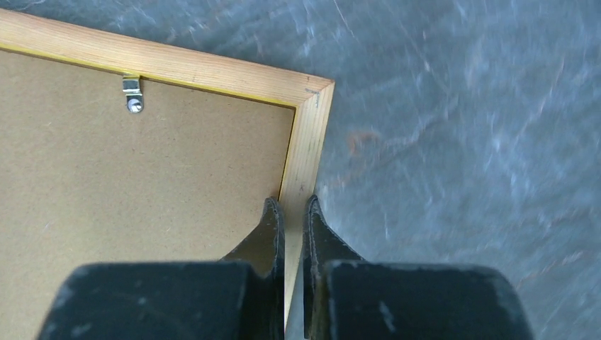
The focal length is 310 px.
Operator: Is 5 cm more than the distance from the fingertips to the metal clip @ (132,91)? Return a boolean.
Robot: False
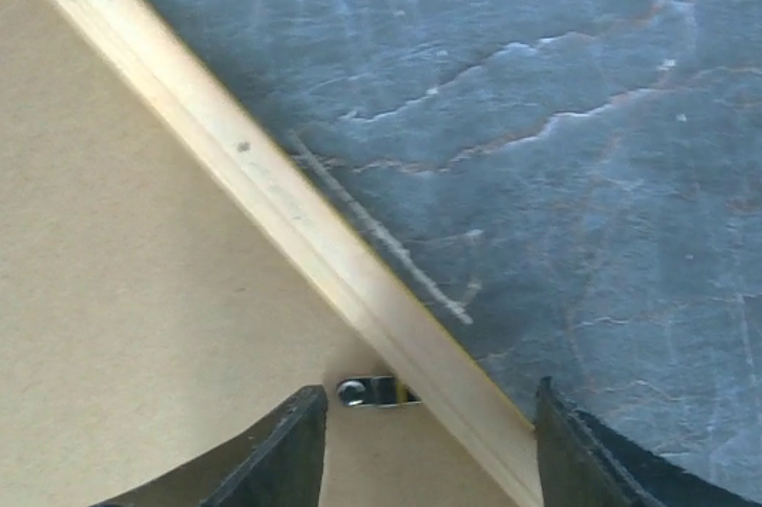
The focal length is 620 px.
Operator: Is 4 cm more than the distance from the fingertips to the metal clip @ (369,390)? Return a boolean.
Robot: True
